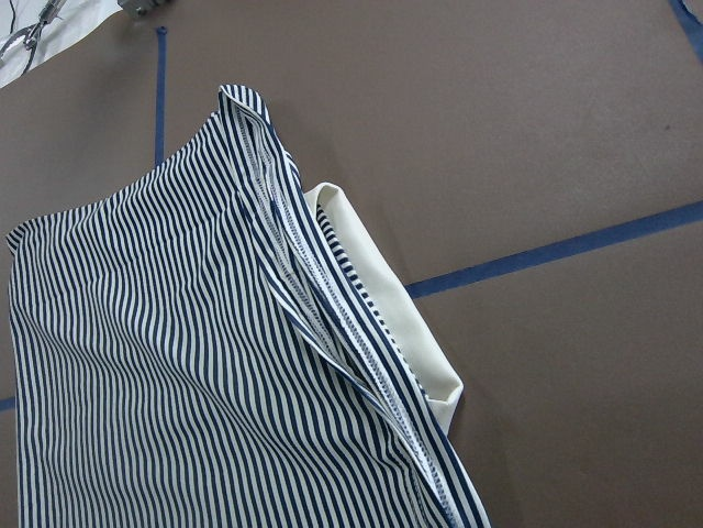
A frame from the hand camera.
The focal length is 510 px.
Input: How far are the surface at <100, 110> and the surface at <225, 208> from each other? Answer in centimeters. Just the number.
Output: 23.3
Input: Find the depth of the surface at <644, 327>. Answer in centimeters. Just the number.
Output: 25.2
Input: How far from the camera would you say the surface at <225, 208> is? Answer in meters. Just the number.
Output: 0.391
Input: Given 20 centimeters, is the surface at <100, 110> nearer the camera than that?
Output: No
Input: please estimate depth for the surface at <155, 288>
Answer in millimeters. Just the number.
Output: 396
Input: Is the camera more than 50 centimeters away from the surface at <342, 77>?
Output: No
